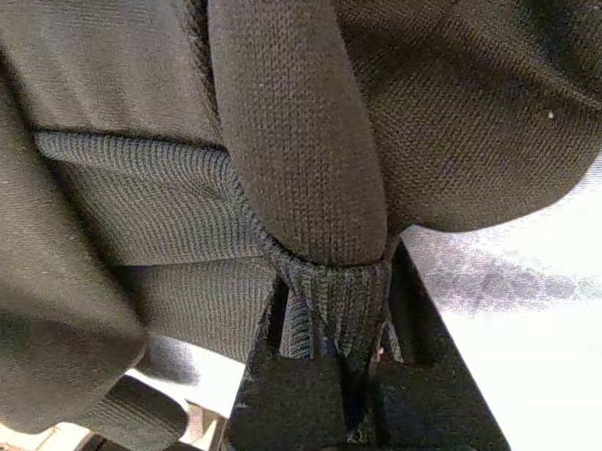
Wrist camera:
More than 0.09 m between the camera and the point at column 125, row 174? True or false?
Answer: true
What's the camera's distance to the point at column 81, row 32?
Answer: 0.130 m
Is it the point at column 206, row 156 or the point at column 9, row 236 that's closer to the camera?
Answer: the point at column 206, row 156
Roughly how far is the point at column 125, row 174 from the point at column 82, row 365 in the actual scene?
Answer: 0.081 m
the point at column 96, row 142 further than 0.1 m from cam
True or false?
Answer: true
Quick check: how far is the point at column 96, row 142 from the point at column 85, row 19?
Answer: 0.035 m
